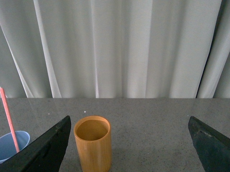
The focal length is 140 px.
Am I, at my fingertips, closer than 20 in to the holder at pixel (92, 147)? Yes or no?
Yes.

Am I, at my fingertips, closer than 35 in to the cup at pixel (13, 142)? Yes or no?
Yes.

